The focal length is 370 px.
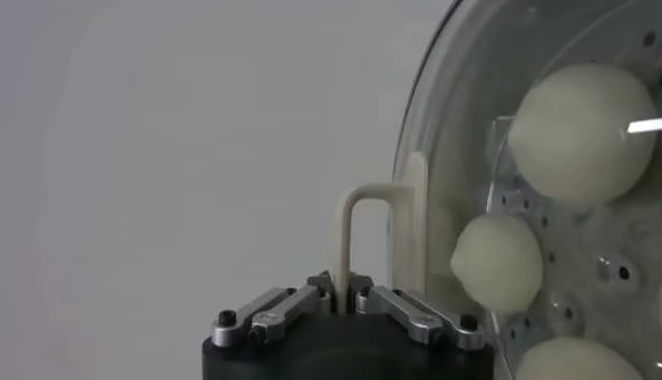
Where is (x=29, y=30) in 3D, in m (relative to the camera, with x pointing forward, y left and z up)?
(0.457, 0.387, 0.204)

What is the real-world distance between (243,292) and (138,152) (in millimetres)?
236

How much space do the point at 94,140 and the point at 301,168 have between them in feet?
0.90

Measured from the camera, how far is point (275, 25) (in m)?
0.48

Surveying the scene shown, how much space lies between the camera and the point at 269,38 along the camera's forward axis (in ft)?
1.59

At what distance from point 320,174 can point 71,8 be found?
0.39 meters

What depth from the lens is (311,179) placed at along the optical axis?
507 millimetres

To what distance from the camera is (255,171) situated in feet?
1.64

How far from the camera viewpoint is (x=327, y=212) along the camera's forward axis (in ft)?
1.68

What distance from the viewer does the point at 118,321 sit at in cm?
49.3

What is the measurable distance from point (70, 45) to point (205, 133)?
0.20 m

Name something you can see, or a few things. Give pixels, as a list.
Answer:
- cream rectangular handle (343, 233)

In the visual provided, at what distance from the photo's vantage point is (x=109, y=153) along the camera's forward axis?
47.5 centimetres

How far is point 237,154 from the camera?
0.49 meters

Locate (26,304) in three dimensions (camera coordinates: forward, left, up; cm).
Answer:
(47.9, 40.9, -15.4)
